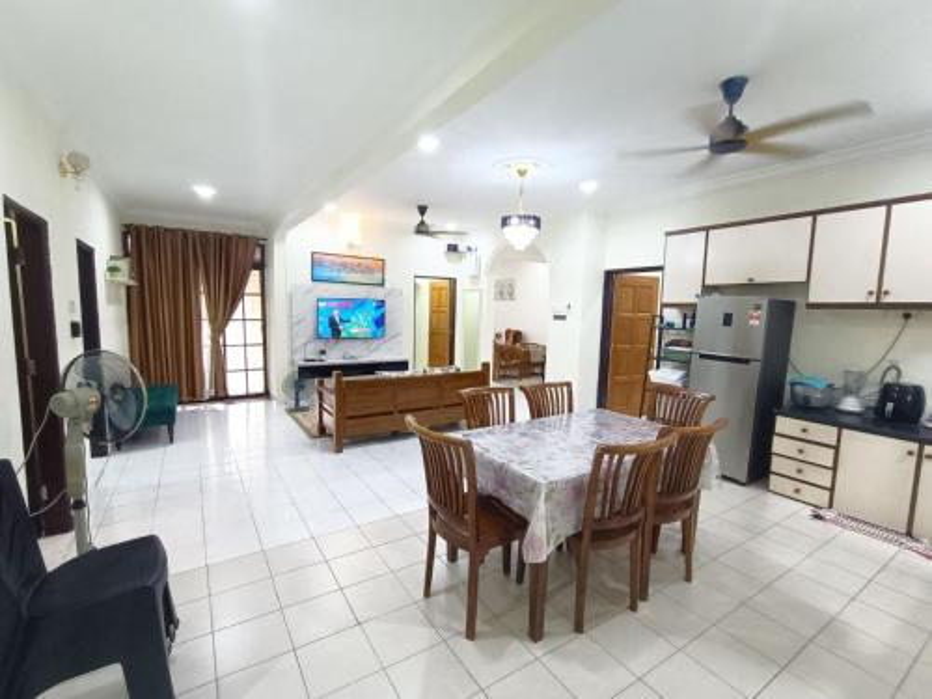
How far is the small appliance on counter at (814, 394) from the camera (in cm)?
334.4
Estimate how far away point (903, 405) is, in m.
2.936
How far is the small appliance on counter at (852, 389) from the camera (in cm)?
326.4
